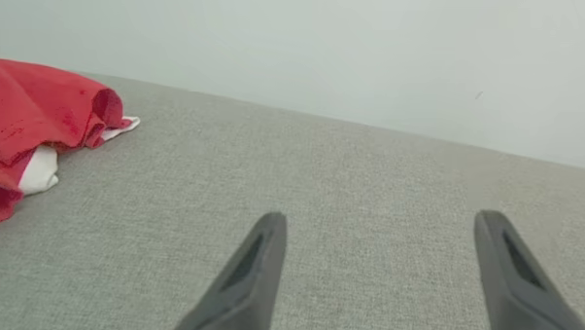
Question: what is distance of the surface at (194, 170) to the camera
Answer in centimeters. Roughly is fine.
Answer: Approx. 32 centimeters

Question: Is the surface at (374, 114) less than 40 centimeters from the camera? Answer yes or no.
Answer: No

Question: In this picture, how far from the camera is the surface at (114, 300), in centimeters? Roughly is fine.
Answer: Approx. 22 centimeters

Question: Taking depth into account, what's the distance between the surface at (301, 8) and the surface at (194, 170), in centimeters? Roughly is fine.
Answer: Approx. 38 centimeters

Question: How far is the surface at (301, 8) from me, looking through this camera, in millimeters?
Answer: Approx. 628 millimeters

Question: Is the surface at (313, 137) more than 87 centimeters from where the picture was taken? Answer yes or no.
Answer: No

